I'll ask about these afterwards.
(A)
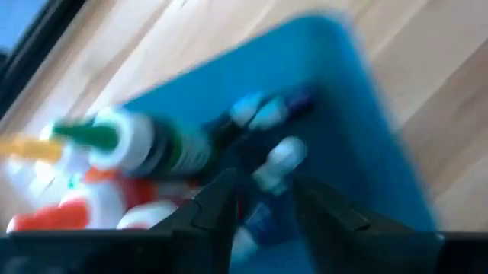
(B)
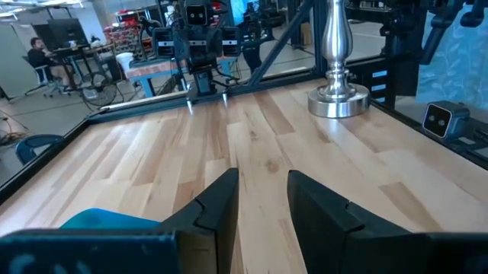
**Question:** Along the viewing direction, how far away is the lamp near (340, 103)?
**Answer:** 19.9 in

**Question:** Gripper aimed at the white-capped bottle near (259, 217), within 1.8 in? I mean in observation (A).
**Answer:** no

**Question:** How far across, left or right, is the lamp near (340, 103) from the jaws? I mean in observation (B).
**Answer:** right: 7.2 in

